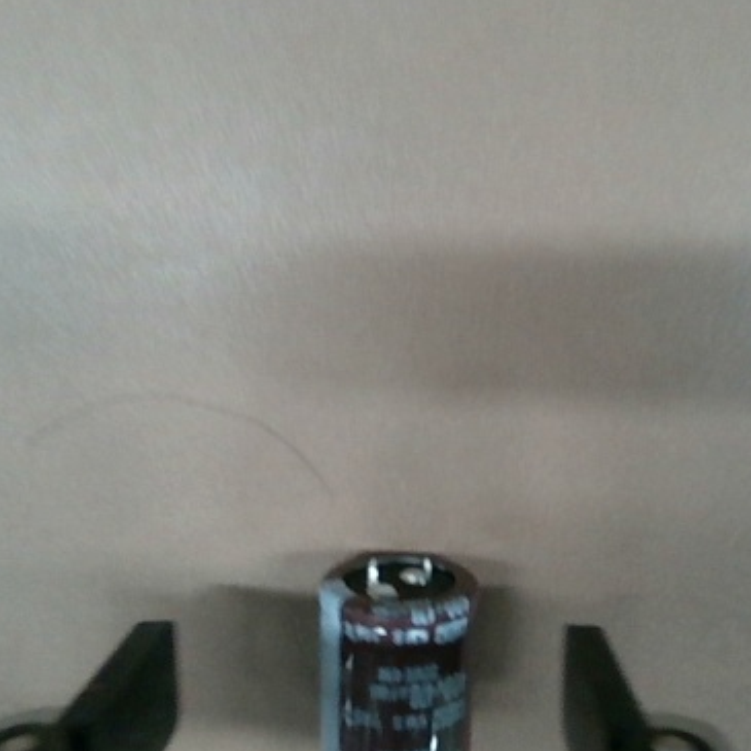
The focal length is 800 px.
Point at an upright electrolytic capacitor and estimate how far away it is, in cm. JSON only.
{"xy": [396, 696], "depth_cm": 14.1}
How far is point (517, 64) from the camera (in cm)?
15.3
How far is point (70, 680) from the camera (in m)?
0.174
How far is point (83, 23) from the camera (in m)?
0.154
